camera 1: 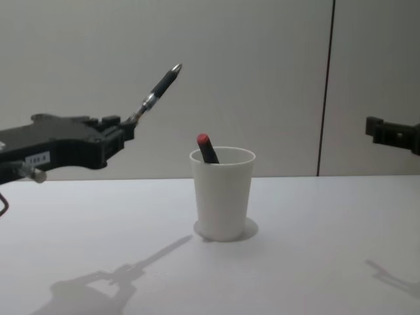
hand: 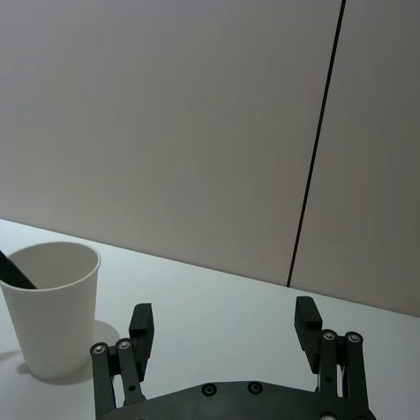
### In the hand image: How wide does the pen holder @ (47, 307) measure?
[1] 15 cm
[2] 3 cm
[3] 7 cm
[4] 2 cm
3

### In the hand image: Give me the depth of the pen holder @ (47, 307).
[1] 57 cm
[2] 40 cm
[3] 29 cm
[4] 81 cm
3

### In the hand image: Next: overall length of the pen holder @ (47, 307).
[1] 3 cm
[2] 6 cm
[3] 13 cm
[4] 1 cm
3

